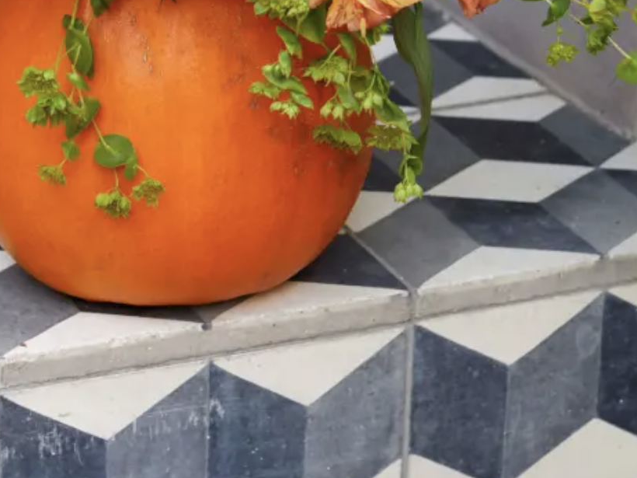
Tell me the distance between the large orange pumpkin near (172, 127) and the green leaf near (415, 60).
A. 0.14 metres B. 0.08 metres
A
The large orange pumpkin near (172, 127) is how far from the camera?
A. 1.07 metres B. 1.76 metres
B
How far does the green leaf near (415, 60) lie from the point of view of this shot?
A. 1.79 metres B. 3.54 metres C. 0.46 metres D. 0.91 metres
A
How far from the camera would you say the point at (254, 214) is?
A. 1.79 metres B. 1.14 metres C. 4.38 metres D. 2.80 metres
A
